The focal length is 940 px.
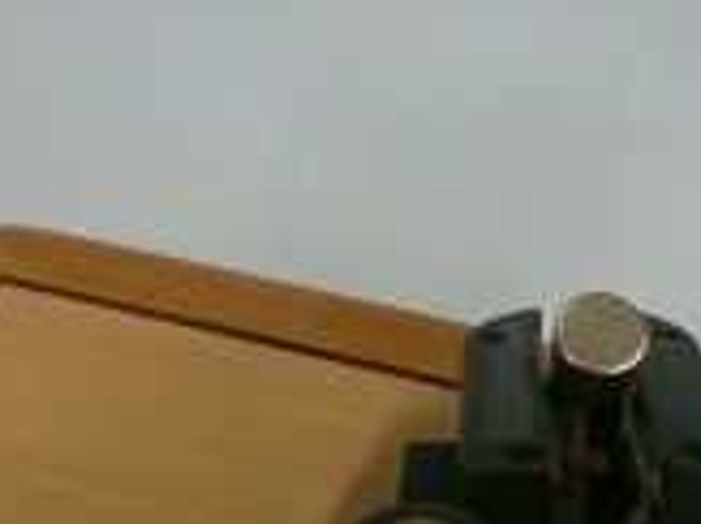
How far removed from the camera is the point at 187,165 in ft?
0.607

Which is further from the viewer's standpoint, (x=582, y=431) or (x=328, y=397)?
(x=328, y=397)

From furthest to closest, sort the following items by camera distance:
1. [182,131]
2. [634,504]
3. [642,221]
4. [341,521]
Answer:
[182,131], [642,221], [341,521], [634,504]

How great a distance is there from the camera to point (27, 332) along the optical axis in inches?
6.37

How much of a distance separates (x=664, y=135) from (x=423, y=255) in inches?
2.21

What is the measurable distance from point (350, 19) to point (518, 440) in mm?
145

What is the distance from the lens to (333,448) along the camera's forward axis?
144 mm

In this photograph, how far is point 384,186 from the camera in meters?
0.178

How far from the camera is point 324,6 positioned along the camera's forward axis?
210mm

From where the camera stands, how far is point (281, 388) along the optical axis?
150 millimetres

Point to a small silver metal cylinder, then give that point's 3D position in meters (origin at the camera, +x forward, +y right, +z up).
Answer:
[595, 337], at (0.085, 0.023, -0.007)

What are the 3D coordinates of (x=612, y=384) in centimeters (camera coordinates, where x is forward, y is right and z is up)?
(8.3, 2.4, -1.1)

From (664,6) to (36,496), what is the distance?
160mm

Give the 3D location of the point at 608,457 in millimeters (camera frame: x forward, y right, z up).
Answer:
(86, 25, -19)

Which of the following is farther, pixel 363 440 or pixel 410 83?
pixel 410 83

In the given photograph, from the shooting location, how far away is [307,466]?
0.142m

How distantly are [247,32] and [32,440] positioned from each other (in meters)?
0.099

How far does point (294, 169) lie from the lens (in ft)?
0.598
